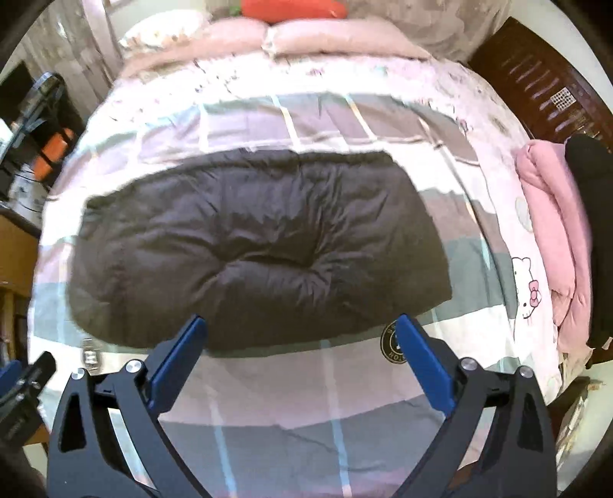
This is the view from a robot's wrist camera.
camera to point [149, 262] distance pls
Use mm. It's 244 millimetres away.
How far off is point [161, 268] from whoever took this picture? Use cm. I'd estimate 24.3 centimetres.
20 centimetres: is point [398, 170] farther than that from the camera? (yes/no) Yes.
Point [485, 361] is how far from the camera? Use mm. Its depth is about 329 millimetres.
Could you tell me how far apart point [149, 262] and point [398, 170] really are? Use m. Close to 0.358 metres.
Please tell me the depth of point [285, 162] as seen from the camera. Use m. Approximately 0.304 metres.
